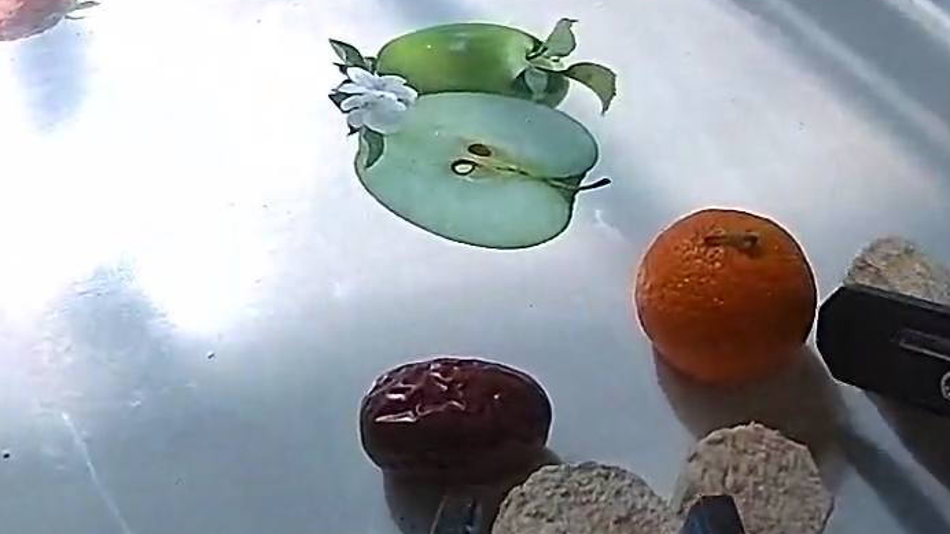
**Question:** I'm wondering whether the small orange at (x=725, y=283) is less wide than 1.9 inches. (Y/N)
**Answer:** Y

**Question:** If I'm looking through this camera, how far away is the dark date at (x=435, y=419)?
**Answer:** roughly 5.2 inches

